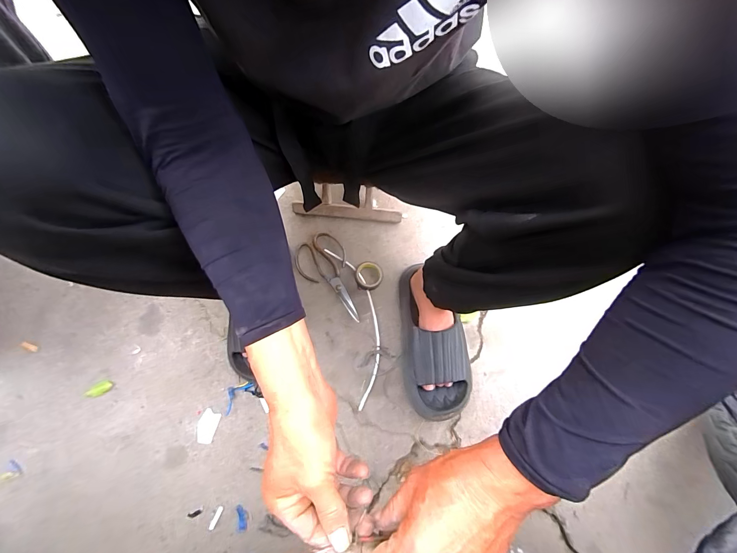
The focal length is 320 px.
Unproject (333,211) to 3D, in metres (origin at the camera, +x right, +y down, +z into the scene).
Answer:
(-0.077, -0.143, 0.697)

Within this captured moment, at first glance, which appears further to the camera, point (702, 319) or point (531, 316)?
point (531, 316)

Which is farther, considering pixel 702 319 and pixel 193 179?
pixel 193 179

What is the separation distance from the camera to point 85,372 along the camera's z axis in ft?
2.082

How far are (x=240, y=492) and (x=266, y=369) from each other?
1.538ft

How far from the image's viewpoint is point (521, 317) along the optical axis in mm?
634

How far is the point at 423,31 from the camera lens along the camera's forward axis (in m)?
0.199

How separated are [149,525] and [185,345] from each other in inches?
12.44

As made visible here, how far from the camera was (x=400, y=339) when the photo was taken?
25.49 inches

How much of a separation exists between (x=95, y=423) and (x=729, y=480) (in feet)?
3.576

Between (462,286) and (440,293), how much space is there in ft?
0.233

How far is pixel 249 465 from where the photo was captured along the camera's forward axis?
59.2 centimetres

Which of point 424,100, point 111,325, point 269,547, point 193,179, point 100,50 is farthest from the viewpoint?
point 111,325

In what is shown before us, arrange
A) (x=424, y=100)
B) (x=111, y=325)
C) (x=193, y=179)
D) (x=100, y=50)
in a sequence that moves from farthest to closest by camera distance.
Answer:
(x=111, y=325)
(x=424, y=100)
(x=193, y=179)
(x=100, y=50)

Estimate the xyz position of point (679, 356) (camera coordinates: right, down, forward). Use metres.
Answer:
(0.175, 0.045, 0.178)

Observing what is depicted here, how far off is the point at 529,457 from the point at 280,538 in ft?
1.849

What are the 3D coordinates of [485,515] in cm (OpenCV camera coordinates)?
(8.4, 17.2, 22.7)

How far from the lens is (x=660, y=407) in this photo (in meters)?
0.186

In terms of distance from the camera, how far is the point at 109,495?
57.5 centimetres

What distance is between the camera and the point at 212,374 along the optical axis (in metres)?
0.639

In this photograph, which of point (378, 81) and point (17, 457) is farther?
point (17, 457)

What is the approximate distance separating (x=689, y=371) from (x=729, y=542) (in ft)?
0.295

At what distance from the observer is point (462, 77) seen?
1.154ft
